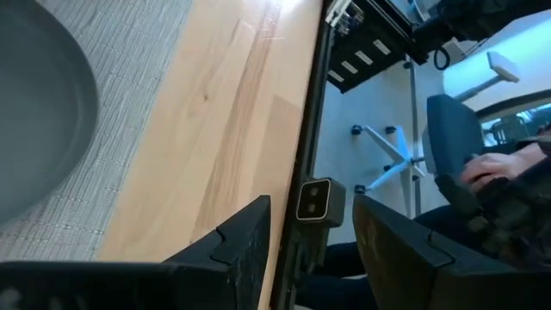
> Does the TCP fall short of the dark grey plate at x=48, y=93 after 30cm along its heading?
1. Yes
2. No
2
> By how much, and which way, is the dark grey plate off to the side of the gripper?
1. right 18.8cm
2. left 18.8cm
2
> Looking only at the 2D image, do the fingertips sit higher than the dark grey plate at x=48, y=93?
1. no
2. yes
1
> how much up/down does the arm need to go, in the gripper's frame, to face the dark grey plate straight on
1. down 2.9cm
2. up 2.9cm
2
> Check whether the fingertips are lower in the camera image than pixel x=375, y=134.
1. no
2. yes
2
